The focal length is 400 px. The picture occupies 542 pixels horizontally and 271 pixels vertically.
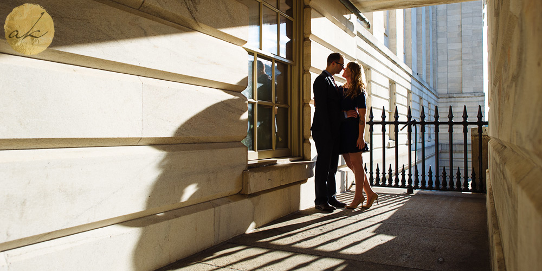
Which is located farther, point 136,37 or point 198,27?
point 198,27

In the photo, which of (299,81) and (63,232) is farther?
(299,81)

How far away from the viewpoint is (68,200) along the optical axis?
8.00ft

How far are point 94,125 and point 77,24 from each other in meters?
0.63

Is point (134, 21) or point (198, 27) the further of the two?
point (198, 27)

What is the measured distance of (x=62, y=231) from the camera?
244cm

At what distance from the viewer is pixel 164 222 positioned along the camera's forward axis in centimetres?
307

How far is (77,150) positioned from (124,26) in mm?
914

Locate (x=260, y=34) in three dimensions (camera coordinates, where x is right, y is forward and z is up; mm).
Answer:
(-121, 4848, 1211)

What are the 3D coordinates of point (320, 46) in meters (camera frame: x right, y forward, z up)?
(0.75, 6.10, 1.34)

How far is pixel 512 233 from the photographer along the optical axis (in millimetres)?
1155

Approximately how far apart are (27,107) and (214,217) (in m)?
1.84

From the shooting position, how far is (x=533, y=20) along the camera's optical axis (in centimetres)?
78

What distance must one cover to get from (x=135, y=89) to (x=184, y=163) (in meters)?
0.74

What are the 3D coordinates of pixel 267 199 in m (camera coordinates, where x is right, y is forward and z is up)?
(-0.04, 4.48, -0.72)

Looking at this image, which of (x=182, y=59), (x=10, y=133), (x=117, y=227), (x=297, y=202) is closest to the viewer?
(x=10, y=133)

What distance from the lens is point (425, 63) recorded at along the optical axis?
2712cm

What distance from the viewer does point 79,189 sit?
250cm

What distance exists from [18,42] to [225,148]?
6.43 ft

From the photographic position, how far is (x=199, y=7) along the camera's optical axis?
11.2 feet

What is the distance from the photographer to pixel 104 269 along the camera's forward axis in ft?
8.58

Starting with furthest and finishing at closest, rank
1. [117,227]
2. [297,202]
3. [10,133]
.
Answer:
[297,202], [117,227], [10,133]

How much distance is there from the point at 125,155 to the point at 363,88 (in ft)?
10.5
